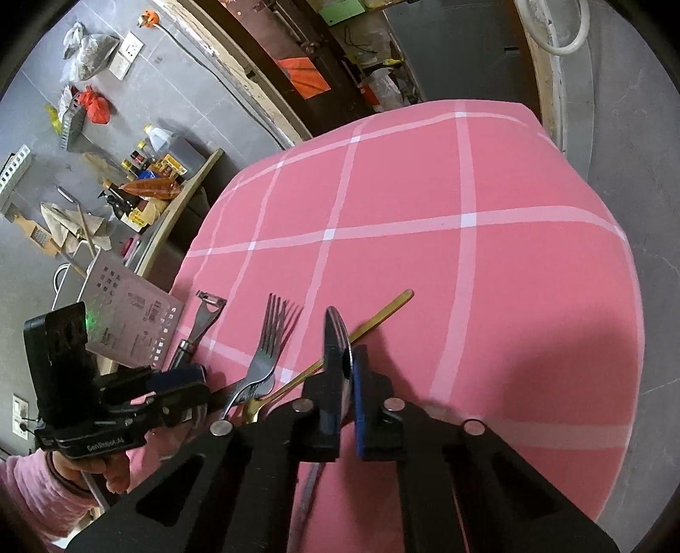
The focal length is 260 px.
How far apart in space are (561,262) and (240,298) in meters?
0.24

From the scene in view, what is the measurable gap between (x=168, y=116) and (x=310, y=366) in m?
0.88

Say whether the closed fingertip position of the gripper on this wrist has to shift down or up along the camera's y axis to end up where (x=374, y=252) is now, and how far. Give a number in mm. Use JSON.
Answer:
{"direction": "up", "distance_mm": 58}

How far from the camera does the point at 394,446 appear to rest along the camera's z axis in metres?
0.07

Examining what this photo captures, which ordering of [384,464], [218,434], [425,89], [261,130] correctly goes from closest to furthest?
[218,434]
[384,464]
[261,130]
[425,89]

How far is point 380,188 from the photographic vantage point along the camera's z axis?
18.0 centimetres

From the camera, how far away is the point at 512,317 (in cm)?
9.6

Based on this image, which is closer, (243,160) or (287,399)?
(287,399)

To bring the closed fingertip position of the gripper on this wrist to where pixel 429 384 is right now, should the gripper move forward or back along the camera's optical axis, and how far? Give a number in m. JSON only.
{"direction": "back", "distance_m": 0.026}

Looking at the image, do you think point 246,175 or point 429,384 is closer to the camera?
point 429,384

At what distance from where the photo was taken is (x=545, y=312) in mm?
87

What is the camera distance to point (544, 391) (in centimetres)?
7.4

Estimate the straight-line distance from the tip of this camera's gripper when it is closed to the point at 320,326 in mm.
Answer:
36

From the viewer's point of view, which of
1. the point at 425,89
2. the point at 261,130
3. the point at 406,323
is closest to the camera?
the point at 406,323

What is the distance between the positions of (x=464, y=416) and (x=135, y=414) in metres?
0.19

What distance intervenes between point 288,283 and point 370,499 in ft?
0.50

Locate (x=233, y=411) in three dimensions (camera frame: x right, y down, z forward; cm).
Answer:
(-8.0, 9.1, 16.7)

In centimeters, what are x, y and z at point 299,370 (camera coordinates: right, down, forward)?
(-2.5, 5.0, 15.3)

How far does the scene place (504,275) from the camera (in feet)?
0.35

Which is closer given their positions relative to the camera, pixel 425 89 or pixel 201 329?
pixel 201 329

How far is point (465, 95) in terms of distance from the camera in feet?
2.24

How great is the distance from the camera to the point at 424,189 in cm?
15.7

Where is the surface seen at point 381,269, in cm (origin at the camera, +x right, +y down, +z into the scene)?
(2.3, -1.0, 15.2)

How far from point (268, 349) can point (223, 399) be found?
0.06 m

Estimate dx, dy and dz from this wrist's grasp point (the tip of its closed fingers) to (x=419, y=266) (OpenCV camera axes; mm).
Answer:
(41, -48, 9)

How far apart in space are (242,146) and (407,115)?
2.136 ft

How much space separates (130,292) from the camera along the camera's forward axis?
0.739 feet
